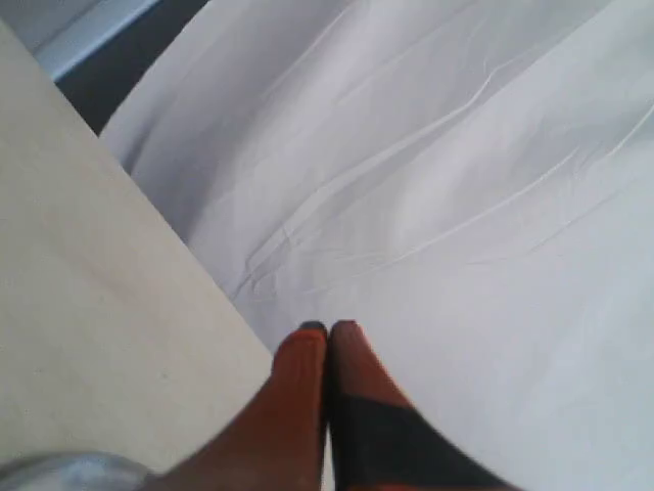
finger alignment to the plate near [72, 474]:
left: 6.2 inches, down: 7.1 inches
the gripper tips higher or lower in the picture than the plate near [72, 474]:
higher
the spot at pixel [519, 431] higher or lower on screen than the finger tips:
lower
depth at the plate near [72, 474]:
12.2 inches
